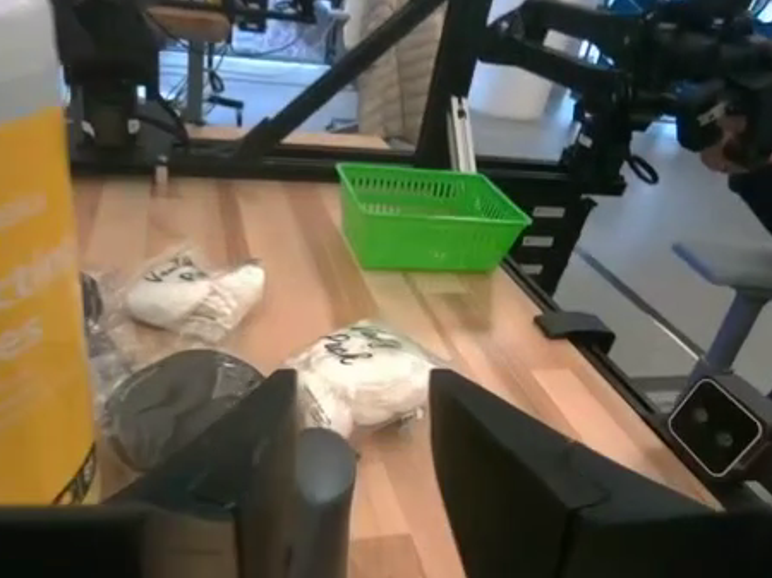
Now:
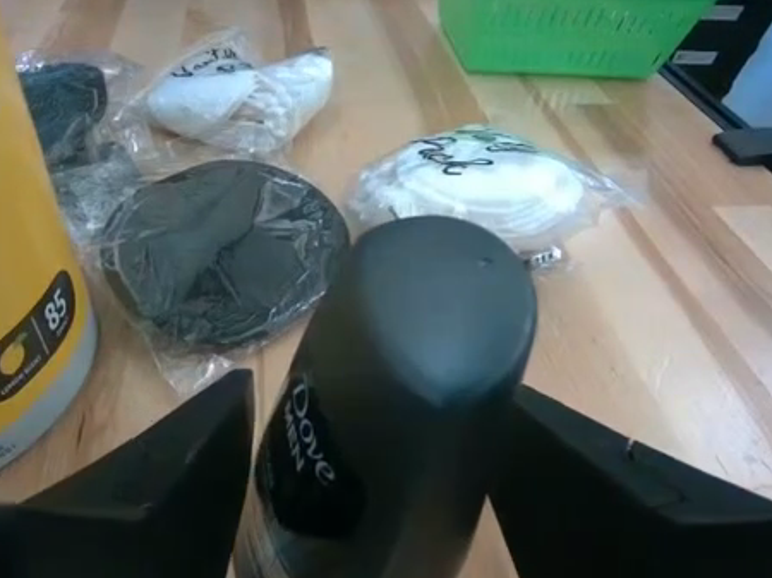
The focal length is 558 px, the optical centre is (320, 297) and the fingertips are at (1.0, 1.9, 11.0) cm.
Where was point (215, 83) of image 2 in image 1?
[179, 288]
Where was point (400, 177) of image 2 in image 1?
[312, 365]
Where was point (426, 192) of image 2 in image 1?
[330, 377]
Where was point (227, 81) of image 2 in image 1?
[188, 287]
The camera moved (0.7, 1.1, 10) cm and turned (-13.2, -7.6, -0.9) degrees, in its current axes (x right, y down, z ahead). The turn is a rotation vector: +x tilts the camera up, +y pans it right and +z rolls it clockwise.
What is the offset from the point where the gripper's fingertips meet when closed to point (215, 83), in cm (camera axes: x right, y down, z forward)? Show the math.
Same point in image 1: (179, 288)
Lens distortion: small
Corrected for the turn = (179, 288) rotated by (13.2, 7.6, 0.9) degrees = (254, 157)
Parallax in y = 157 - 83 = 74 px
Pixels from centre = 157 - 297 = -140 px
Depth = (focal length × move down - pixels from centre × move ahead) / parallax = (558 × 1.1 - (-140) × 10) / 74 = (613.8 - (-1400)) / 74 = 2013.8 / 74 = 27.2 cm
Right of the camera = (x - centre x) × depth / focal length = (215 - 320) × 27.2 / 558 = -5.1 cm
Down from the camera = (y - centre y) × depth / focal length = (83 - 297) × 27.2 / 558 = -10.4 cm
Offset = (right, down, depth) - fingertips = (-5.1, -10.4, 27.2) - (1.0, 1.9, 11.0) = (-6.1, -12.3, 16.2) cm
Between the fingers? no
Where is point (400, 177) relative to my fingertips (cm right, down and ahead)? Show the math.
Same point in image 1: (312, 365)
Lens distortion: small
Corrected for the turn = (312, 365) rotated by (13.2, 7.6, 0.9) degrees = (387, 236)
Parallax in y = 236 - 177 = 59 px
Pixels from centre = 236 - 297 = -61 px
Depth = (focal length × move down - pixels from centre × move ahead) / parallax = (558 × 1.1 - (-61) × 10) / 59 = (613.8 - (-610)) / 59 = 1223.8 / 59 = 20.7 cm
Right of the camera = (x - centre x) × depth / focal length = (400 - 320) × 20.7 / 558 = 3.0 cm
Down from the camera = (y - centre y) × depth / focal length = (177 - 297) × 20.7 / 558 = -4.5 cm
Offset = (right, down, depth) - fingertips = (3.0, -4.5, 20.7) - (1.0, 1.9, 11.0) = (2.0, -6.4, 9.7) cm
Between the fingers? no
